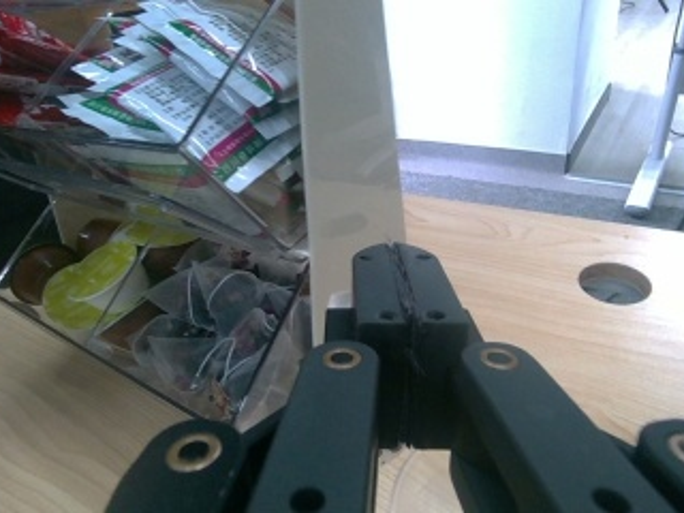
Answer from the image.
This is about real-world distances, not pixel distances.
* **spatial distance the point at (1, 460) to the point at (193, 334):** 0.161 meters
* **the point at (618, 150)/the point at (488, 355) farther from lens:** the point at (618, 150)
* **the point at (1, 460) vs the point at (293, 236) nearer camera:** the point at (293, 236)
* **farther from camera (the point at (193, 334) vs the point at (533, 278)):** the point at (533, 278)
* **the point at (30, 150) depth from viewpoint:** 0.258 meters
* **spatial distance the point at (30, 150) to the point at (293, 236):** 0.159 meters
